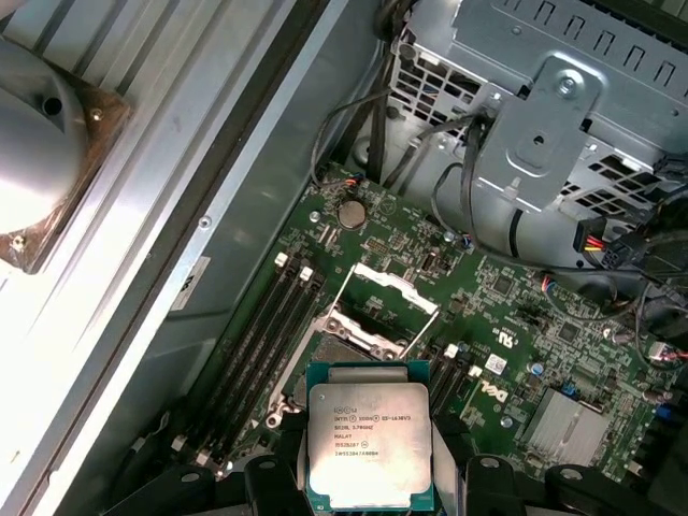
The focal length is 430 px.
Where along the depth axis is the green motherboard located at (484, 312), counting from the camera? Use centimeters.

About 31.2 centimeters.

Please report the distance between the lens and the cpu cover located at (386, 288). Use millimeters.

About 315 millimeters from the camera.

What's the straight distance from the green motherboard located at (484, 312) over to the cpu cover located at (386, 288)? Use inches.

Somewhere around 2.9 inches.

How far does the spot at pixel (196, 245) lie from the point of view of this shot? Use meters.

Approximately 0.169 meters.

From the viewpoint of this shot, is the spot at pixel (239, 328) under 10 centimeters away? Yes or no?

no

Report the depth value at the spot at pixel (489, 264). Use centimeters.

The depth is 31.4 centimeters.

